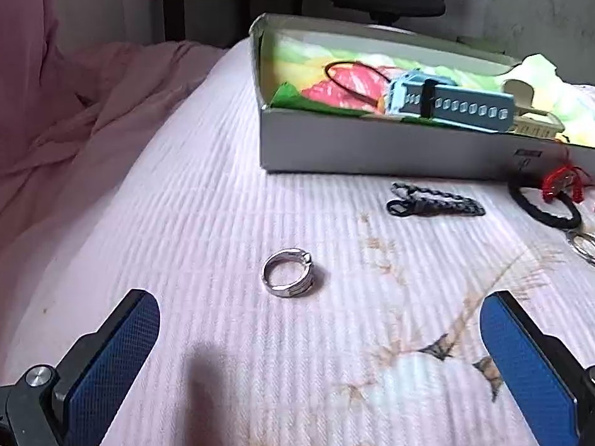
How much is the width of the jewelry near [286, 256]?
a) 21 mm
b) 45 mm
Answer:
a
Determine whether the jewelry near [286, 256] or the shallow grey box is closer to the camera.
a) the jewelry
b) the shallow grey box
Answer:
a
